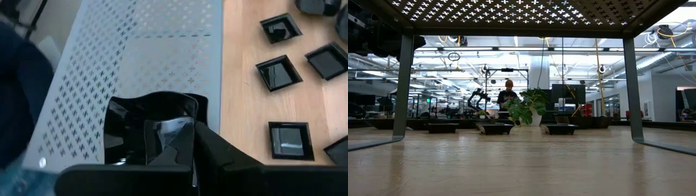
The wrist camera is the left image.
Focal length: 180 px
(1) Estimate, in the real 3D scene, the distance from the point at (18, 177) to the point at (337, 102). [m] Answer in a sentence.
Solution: In the real scene, the point at (18, 177) and the point at (337, 102) are separated by 0.807 m, point to point.
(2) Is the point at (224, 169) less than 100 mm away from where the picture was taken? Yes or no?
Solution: Yes.
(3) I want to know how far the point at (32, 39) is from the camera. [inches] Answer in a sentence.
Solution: From the lens, the point at (32, 39) is about 62.6 in away.
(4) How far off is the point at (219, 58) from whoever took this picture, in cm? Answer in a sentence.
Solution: Looking through the camera, the point at (219, 58) is about 21.2 cm away.
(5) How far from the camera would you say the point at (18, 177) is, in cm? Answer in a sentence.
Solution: In this image, the depth of the point at (18, 177) is roughly 51.2 cm.
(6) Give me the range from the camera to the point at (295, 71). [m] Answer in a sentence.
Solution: Measured from the camera, the point at (295, 71) is 0.330 m away.
